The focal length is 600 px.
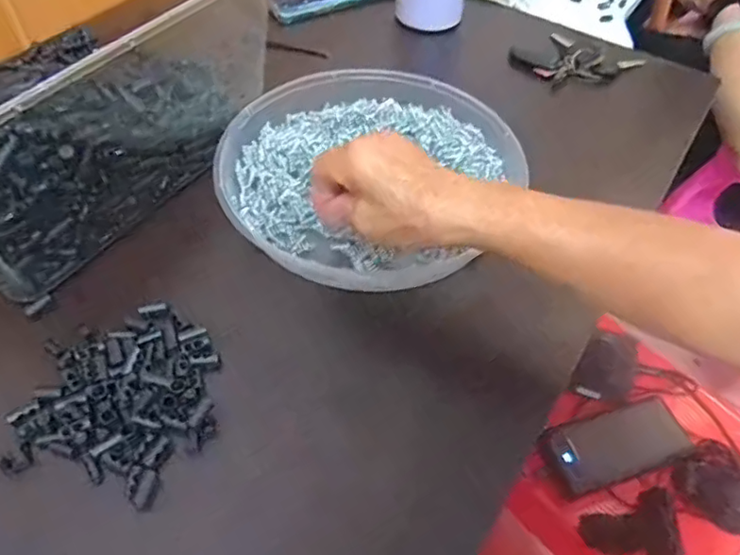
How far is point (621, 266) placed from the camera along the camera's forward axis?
0.318 metres

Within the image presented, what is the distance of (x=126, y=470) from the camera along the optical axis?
33.4 centimetres

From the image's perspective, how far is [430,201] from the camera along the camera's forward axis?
0.345 meters

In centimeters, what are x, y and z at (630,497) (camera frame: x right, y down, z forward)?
(26.5, 22.5, 60.9)

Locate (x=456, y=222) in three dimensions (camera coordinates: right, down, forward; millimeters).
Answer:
(49, -31, 340)

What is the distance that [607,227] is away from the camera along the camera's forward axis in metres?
0.324

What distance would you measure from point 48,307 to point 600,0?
91.1 cm

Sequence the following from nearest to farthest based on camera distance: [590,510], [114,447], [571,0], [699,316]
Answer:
1. [699,316]
2. [114,447]
3. [590,510]
4. [571,0]

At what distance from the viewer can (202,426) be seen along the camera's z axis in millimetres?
352

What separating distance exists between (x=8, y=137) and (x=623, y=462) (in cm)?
65.1

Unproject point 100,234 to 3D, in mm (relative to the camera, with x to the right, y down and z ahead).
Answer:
(-191, -30, 424)

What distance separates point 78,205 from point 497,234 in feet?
0.886

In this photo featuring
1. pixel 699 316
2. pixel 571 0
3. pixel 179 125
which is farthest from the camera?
pixel 571 0

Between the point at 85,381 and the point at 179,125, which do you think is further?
the point at 179,125

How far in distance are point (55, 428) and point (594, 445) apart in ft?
1.815

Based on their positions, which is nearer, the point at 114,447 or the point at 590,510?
the point at 114,447

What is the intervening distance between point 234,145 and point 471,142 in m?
0.195

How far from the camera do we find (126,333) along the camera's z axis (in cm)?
38.7

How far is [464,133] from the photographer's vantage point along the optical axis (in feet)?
1.660

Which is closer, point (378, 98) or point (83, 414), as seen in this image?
point (83, 414)

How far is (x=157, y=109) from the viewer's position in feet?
1.363

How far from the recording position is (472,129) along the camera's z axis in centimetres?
50.8

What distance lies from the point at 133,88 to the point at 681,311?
1.253 ft
